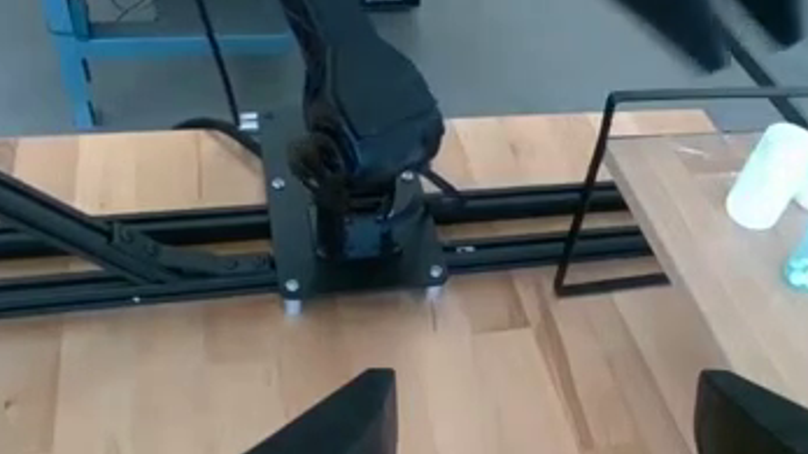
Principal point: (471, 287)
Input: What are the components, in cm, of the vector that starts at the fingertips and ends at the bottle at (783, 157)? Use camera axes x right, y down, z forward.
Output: (17.5, -8.9, 32.7)
